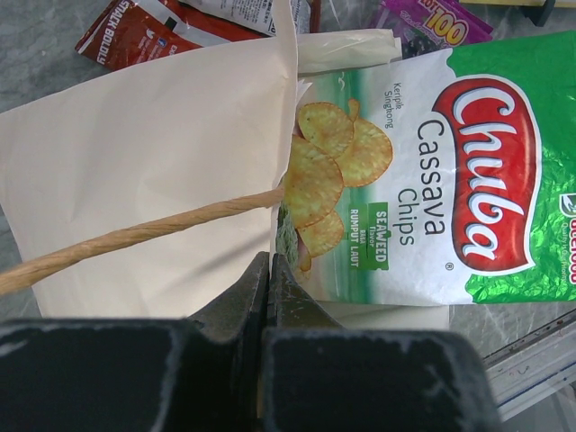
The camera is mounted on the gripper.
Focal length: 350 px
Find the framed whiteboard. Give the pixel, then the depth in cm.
not visible
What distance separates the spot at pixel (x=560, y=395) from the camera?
54.1 centimeters
